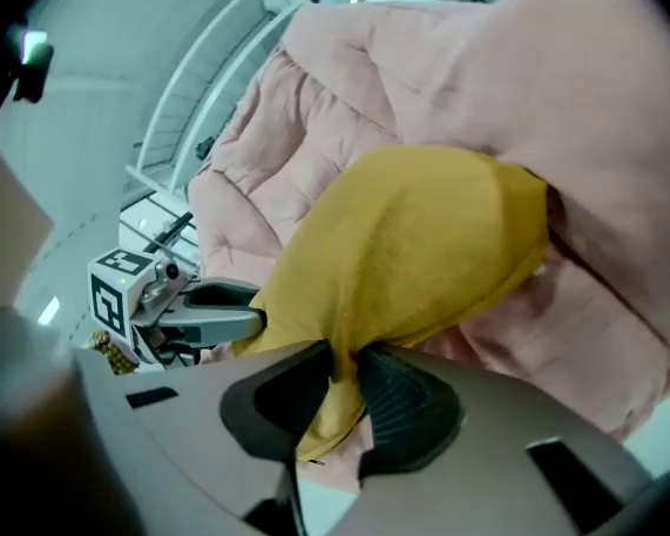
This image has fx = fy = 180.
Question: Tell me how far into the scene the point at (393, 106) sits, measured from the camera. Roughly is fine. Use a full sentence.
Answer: Along the camera's viewing axis, the point at (393, 106) is 0.20 metres out.

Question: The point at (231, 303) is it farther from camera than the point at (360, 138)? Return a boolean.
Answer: False

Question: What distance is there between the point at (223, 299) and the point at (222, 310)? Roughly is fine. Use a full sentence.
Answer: The segment joining the point at (223, 299) and the point at (222, 310) has a length of 0.07 metres.

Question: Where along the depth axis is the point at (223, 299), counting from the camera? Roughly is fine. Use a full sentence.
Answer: Measured from the camera, the point at (223, 299) is 0.20 metres away.

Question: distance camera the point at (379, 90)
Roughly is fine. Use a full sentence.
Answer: As far as I can tell, the point at (379, 90) is 0.20 metres from the camera.

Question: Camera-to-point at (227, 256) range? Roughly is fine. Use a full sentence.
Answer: In this image, the depth of the point at (227, 256) is roughly 0.38 metres.

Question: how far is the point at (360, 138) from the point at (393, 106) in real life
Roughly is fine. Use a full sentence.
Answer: The straight-line distance between the point at (393, 106) and the point at (360, 138) is 0.09 metres.

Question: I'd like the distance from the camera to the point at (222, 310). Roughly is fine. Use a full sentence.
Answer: From the lens, the point at (222, 310) is about 0.15 metres away.

